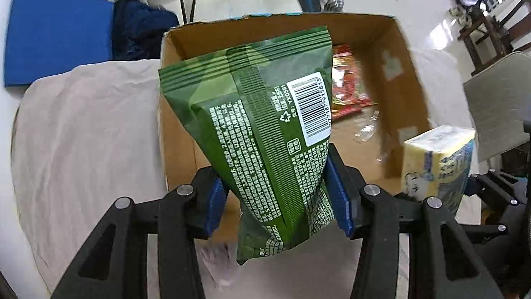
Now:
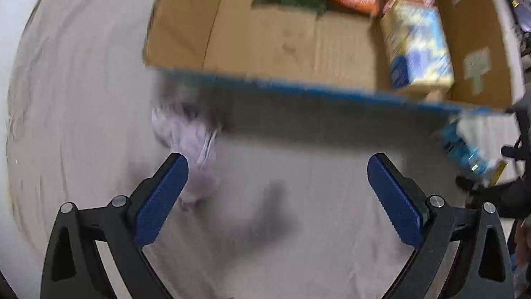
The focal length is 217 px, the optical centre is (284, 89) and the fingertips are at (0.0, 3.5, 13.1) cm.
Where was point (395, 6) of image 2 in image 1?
[336, 117]
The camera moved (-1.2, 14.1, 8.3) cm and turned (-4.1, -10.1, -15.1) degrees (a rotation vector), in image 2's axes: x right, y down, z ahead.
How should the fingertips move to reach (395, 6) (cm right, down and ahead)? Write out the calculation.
In image 1: (336, 117)
Lens distortion: too large to triangulate
Depth: about 21.0 cm
Right of the camera: about 12.5 cm
Down from the camera: about -9.4 cm
From the fingertips = (right, down, depth) - fingertips = (12.5, -9.4, 21.0) - (0.0, 3.5, 13.1) = (12.5, -12.9, 7.9) cm
If I closed now, would that point be between the fingertips? no
